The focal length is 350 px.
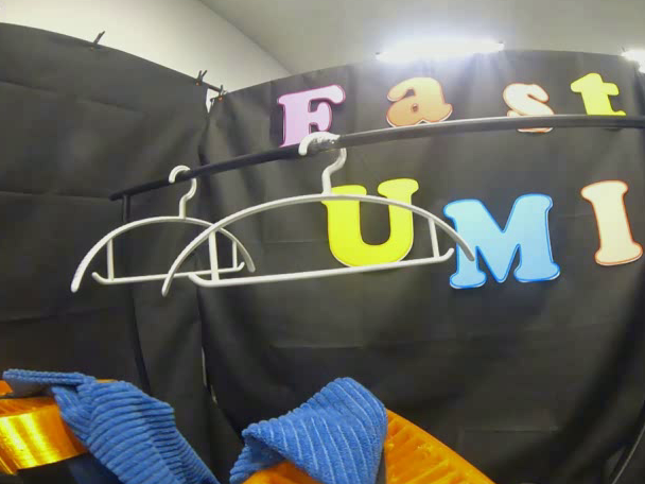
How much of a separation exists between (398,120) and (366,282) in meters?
0.644

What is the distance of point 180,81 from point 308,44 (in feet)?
6.326

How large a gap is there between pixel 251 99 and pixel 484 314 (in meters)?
1.289

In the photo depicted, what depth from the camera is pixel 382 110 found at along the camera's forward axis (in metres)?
1.125

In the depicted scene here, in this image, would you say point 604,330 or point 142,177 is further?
point 142,177

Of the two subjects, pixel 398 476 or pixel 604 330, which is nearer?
pixel 398 476

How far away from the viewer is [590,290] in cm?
76.2

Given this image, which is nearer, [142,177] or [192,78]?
[142,177]

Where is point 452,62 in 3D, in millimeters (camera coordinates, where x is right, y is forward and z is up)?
(464, 1056, 785)

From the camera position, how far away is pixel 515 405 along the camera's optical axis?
2.534 feet

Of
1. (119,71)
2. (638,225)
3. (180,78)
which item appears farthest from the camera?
(180,78)

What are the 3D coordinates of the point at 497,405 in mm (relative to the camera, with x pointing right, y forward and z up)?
(497, 792, -546)

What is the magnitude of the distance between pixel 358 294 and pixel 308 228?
1.000 ft

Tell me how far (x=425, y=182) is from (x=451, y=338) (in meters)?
0.549

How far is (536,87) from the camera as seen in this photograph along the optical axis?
92.3 cm

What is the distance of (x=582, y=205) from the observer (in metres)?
0.812

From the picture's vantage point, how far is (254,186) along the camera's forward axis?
1.226m

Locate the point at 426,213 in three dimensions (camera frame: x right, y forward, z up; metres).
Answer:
(0.130, 0.412, 0.041)

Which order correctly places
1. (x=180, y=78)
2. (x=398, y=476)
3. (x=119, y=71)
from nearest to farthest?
(x=398, y=476) → (x=119, y=71) → (x=180, y=78)

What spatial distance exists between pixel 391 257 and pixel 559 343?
0.595m

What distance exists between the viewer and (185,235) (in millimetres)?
1125

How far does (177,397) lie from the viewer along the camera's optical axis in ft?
2.915

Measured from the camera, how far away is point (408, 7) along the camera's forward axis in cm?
207.9
